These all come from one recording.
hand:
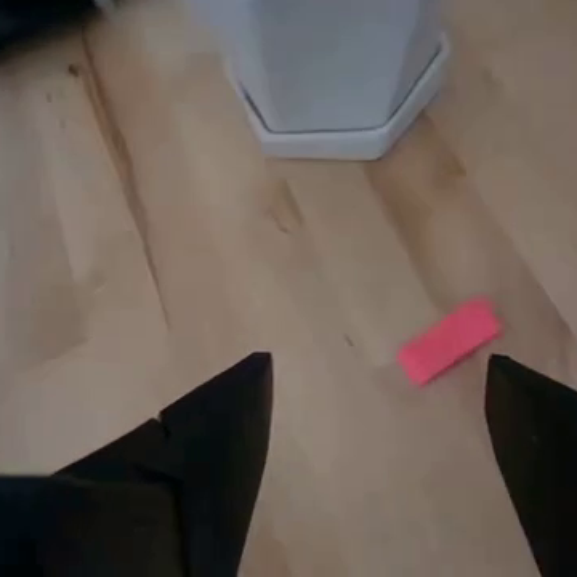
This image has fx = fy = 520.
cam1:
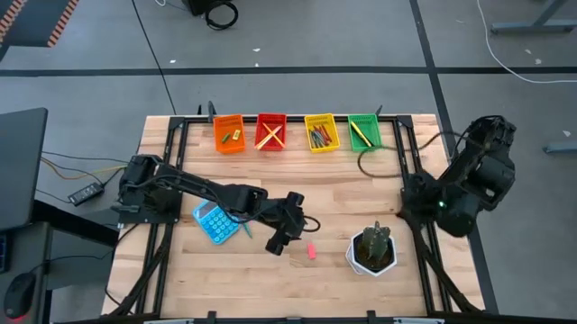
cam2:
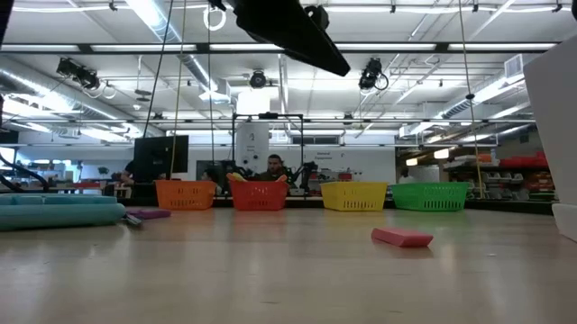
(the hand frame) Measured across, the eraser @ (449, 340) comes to 22 mm.
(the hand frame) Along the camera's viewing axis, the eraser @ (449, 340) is 255 mm out.
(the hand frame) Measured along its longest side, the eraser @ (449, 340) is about 54 mm.
